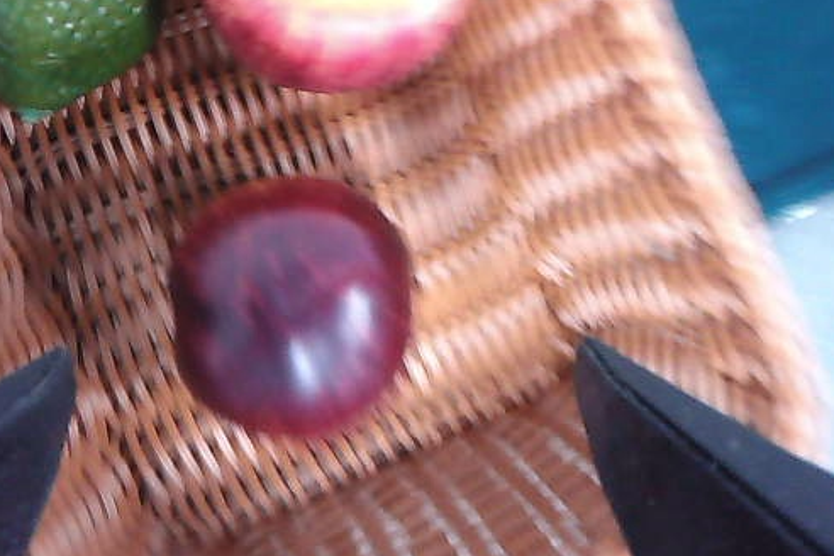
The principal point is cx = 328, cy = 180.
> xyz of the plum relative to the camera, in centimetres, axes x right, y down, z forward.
(-0.8, 2.5, 15.7)
